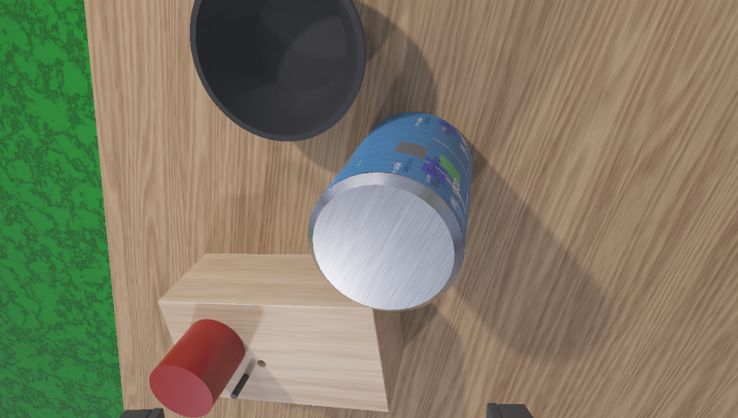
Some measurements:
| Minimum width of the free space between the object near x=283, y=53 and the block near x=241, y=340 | 102 mm |
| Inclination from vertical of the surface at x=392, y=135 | 0 deg |
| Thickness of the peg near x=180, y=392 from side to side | 44 mm |
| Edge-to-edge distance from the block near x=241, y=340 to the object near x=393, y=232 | 35 mm |
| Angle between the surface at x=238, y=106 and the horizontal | 77 deg |
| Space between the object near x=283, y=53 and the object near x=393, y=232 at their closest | 18 mm |
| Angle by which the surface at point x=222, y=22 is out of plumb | 24 deg |
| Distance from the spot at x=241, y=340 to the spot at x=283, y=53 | 193 mm |
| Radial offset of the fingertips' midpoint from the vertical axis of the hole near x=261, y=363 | 182 mm |
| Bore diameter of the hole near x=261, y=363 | 7 mm |
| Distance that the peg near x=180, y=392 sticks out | 44 mm |
